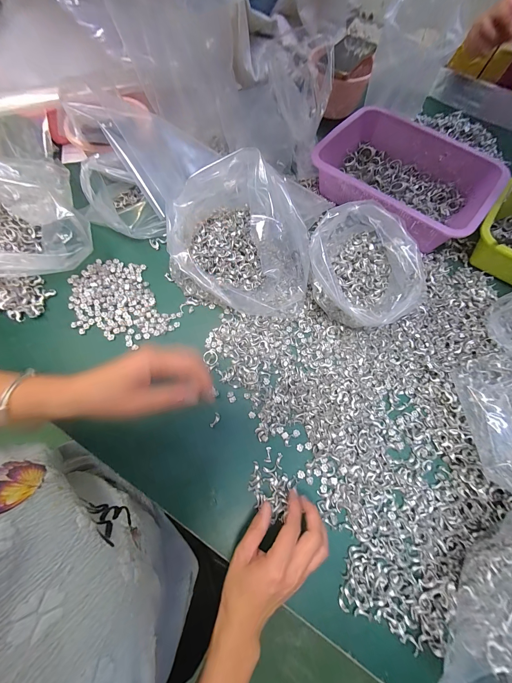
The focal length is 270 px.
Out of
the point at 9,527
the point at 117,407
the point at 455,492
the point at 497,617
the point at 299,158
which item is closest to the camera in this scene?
the point at 9,527

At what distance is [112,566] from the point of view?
180 mm

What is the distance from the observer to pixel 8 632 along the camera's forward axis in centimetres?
13.5

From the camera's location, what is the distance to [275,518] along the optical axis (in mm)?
318

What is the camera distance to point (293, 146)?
51.2 cm

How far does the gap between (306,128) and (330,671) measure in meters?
1.358

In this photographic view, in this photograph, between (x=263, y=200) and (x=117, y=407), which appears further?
(x=263, y=200)

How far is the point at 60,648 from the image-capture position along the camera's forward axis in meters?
0.140

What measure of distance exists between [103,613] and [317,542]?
0.197 metres

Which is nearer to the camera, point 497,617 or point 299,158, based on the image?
point 497,617

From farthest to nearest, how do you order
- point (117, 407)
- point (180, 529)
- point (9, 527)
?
point (180, 529) → point (117, 407) → point (9, 527)

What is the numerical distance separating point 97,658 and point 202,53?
2.654ft

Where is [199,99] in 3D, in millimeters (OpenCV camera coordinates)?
(-116, -496, 565)

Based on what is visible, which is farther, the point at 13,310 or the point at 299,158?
the point at 299,158

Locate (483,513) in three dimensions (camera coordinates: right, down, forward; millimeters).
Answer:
(276, 210, 319)

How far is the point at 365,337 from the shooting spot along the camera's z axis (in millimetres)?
412

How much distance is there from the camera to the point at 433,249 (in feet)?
1.567

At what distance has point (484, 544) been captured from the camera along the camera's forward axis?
0.970 ft

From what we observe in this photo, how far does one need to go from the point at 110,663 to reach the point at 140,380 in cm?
17.4

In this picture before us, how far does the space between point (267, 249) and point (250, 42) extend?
499 mm

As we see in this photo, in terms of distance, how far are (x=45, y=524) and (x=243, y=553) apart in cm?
18.6

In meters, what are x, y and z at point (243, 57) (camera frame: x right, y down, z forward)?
(-0.026, -0.583, 0.566)

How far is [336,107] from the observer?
2.050ft
